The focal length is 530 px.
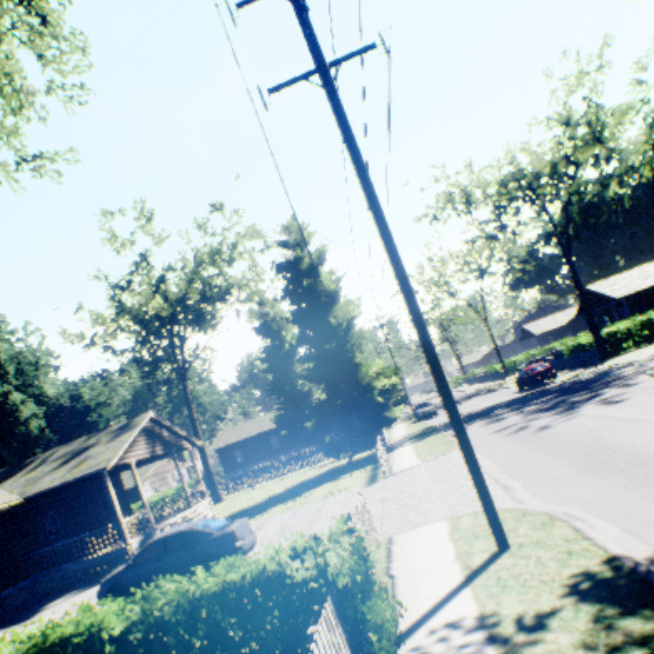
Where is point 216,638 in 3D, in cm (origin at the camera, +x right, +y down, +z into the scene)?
(-134, 376, 593)

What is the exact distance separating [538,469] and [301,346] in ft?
72.2

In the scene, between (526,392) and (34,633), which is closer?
(34,633)

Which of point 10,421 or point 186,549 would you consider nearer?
point 186,549

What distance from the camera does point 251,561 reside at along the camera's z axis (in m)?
5.95

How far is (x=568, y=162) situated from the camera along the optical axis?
3977 cm

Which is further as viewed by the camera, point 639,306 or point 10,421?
point 639,306

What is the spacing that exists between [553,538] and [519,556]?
72 centimetres

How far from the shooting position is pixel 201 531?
573 inches

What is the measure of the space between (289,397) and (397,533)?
164ft

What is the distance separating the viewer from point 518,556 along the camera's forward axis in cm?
803

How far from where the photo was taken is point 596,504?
9523 mm

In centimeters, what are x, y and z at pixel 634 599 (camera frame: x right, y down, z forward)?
(338, 302, 565)

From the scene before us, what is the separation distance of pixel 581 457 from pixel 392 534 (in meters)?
5.31

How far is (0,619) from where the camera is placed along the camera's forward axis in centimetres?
1955

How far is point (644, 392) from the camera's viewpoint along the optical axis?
2032 cm

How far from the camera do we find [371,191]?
31.3 ft

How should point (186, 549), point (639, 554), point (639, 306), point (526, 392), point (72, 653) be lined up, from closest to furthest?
point (72, 653) < point (639, 554) < point (186, 549) < point (526, 392) < point (639, 306)

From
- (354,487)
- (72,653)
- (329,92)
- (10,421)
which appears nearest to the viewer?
(72,653)

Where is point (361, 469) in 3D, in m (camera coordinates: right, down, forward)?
(1.79, 7.76, 27.91)

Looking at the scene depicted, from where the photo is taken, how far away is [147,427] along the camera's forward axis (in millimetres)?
27603

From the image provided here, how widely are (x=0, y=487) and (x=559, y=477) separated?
25086 mm

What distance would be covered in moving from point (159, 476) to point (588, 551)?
212 ft
